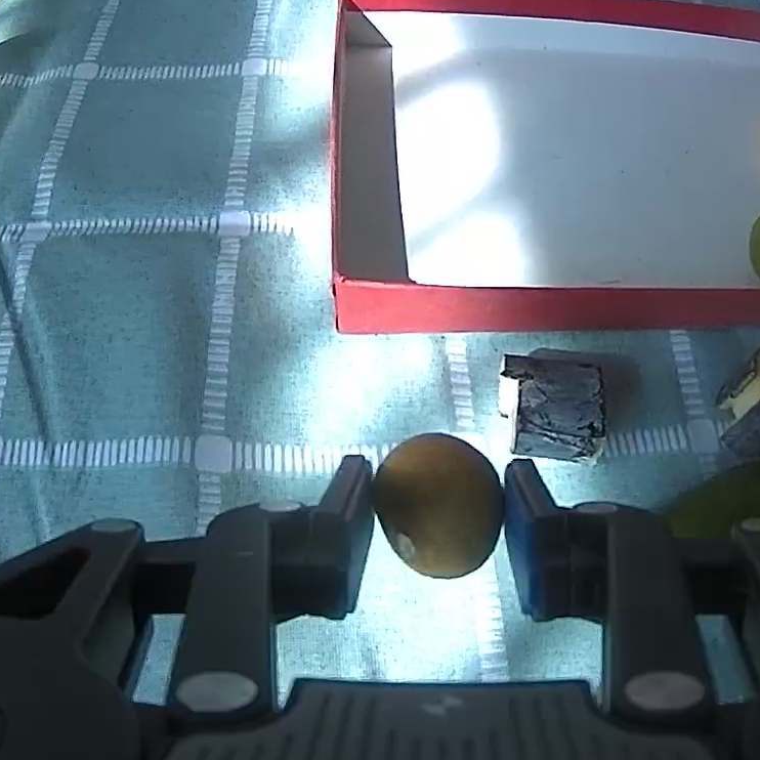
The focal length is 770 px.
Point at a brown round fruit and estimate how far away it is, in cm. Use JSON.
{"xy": [440, 504], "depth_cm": 13.5}
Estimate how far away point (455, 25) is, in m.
0.381
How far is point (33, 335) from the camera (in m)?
0.269
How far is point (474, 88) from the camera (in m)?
0.369
